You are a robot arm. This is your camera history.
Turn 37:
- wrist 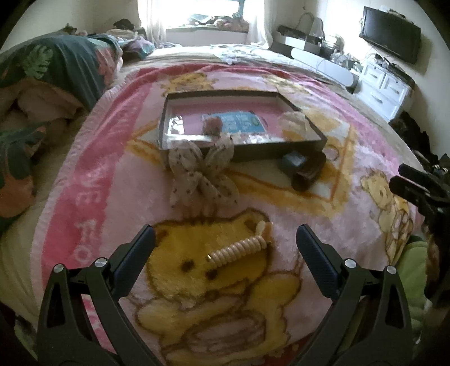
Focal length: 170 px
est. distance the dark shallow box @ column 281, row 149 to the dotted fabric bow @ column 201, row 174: 14.1 cm
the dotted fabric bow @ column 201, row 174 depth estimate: 22.0 cm
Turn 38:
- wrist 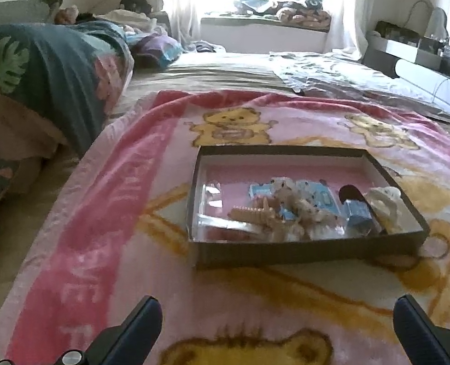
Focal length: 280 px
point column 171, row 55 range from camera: 137.9 cm
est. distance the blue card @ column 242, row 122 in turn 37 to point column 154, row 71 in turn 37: 47.6 cm
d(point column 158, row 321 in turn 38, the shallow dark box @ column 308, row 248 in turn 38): 21.6 cm
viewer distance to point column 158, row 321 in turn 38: 10.4 cm
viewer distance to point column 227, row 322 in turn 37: 13.0 cm
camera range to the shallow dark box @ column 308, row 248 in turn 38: 28.5 cm
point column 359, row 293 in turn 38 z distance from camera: 25.9 cm
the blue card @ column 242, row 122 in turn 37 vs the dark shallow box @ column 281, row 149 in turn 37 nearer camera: The dark shallow box
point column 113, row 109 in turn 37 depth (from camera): 38.8 cm
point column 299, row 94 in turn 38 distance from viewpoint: 89.0 cm
